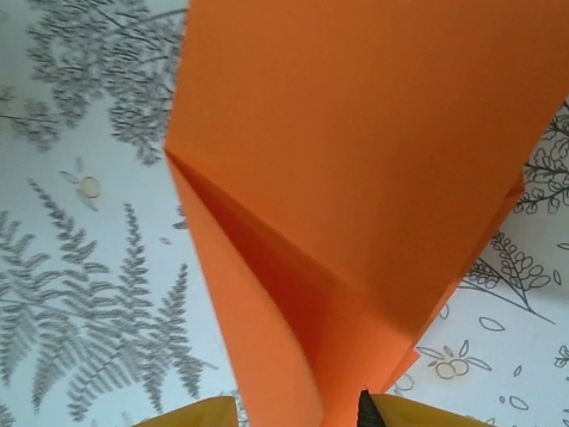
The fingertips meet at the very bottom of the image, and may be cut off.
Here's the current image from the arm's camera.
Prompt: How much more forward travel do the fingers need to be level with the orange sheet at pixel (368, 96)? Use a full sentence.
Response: Along where the gripper points, the separation between its tips and the orange sheet at pixel (368, 96) is 5.0 centimeters.

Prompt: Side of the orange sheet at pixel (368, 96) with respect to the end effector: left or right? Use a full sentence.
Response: Compared with the jaws, the orange sheet at pixel (368, 96) is off to the right.

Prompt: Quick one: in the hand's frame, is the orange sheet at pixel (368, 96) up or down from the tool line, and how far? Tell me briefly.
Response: The gripper should go 5.5 centimeters up.

